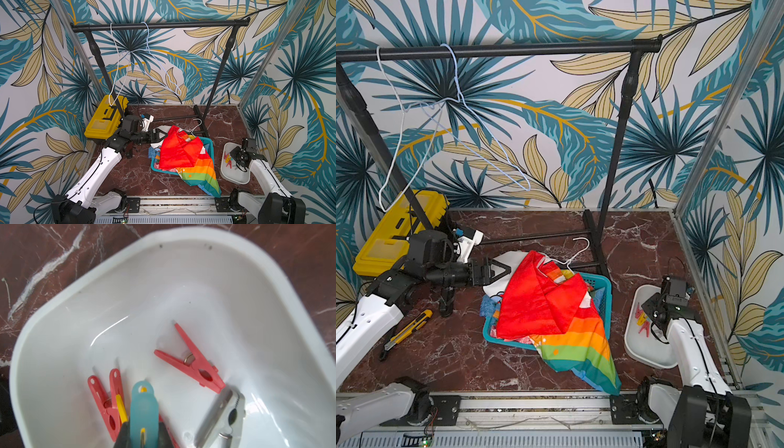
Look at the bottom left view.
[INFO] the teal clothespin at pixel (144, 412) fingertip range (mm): 22
